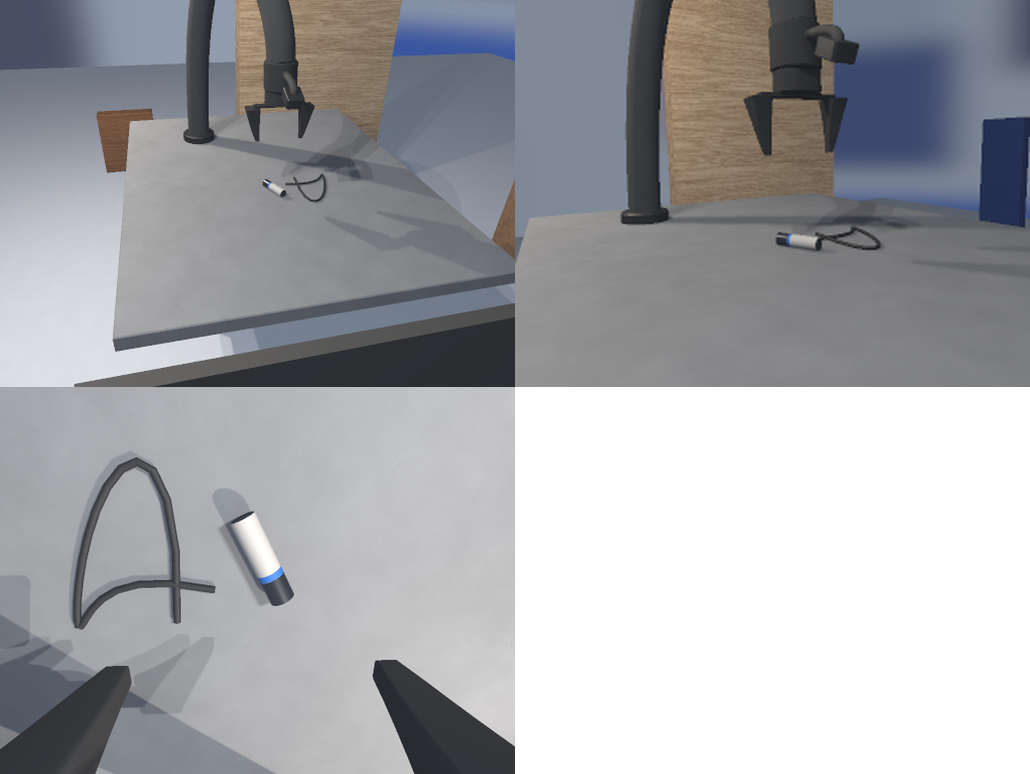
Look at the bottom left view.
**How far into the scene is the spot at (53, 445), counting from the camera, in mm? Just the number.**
216

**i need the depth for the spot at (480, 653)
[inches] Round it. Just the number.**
11

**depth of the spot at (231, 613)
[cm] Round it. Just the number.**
26

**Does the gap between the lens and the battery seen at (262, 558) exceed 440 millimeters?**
No.

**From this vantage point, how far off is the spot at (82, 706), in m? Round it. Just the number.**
0.10

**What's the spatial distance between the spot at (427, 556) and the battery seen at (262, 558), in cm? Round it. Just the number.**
12

